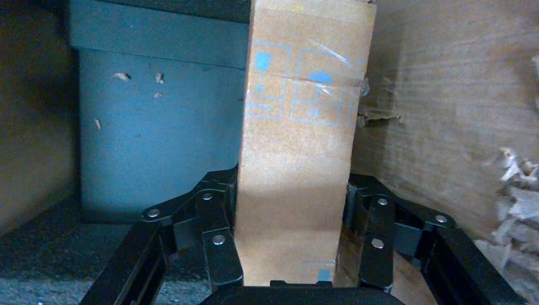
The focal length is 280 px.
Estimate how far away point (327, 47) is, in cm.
11.6
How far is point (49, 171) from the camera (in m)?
0.29
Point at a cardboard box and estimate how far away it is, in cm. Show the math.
Location: (309, 41)
Endpoints: (242, 138), (351, 146)
Apparent size = sqrt((351 - 242)^2 + (146 - 138)^2) = 109 px
True size ≈ 4.9 cm
Distance from the camera = focal length * true size / apparent size = 280 * 4.9 / 109 = 12.6 cm
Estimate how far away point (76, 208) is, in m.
0.31
